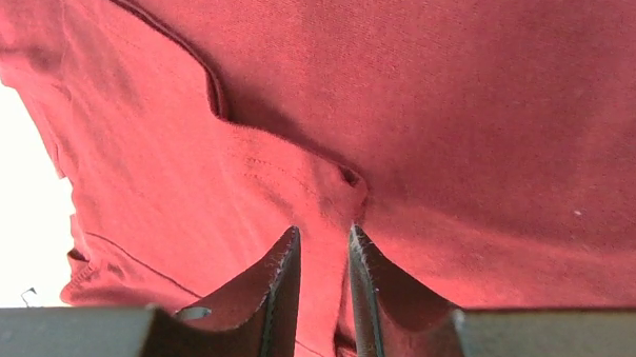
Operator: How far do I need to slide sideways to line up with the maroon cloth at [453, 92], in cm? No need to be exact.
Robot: 4 cm right
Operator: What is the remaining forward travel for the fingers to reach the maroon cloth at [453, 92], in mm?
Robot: About 13 mm
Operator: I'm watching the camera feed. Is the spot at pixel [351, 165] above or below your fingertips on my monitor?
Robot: Above
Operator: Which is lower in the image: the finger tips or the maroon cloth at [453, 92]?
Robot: The finger tips
